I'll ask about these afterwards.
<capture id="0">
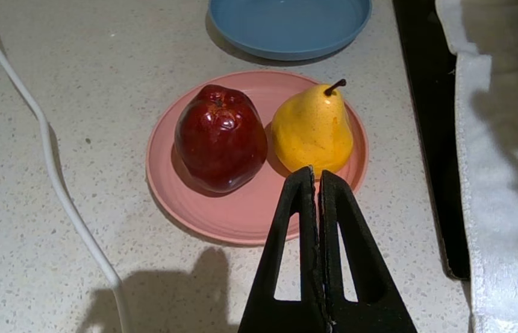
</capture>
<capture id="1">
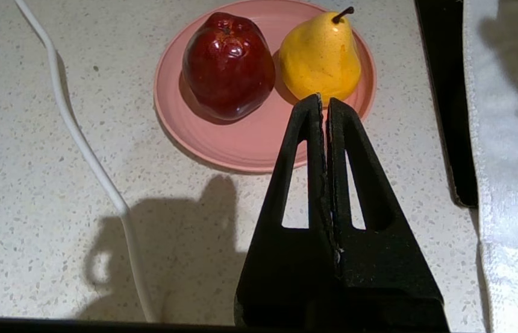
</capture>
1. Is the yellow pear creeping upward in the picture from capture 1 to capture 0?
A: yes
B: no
B
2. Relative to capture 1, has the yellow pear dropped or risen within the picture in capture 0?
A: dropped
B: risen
A
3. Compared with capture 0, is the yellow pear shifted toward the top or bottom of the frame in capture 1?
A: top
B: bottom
A
